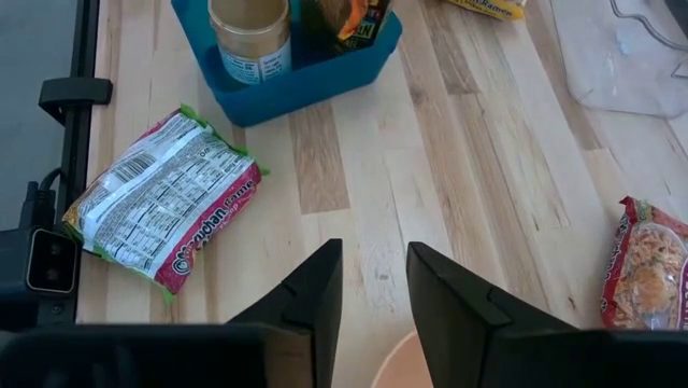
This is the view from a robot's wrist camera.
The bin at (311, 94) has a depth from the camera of 34.2 centimetres.
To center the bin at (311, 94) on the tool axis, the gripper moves 4.3 centimetres to the left and 2.8 centimetres up.
